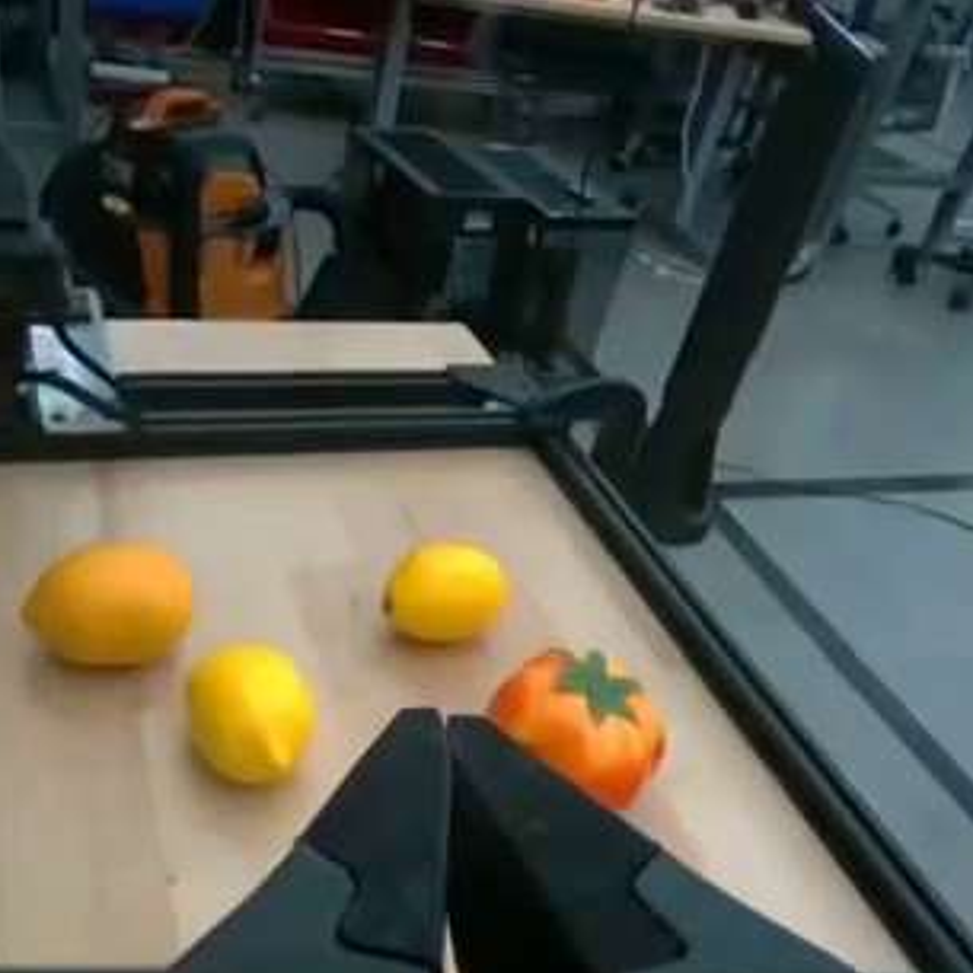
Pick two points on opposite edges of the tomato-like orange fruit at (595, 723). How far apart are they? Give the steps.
Actual size ~ 7.2 cm
Edges: (522, 667), (656, 770)
Apparent size = sqrt((656 - 522)**2 + (770 - 667)**2) = 169 px
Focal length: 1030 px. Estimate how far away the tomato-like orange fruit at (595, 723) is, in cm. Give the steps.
Distance = focal length * actual size / apparent size = 1030 * 7.2 / 169 = 43.9 cm
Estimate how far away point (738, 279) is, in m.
1.983
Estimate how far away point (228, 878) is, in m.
0.422
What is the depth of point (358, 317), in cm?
231.1
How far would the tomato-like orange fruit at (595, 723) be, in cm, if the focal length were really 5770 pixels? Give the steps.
Distance = focal length * actual size / apparent size = 5770 * 7.2 / 169 = 245.8 cm
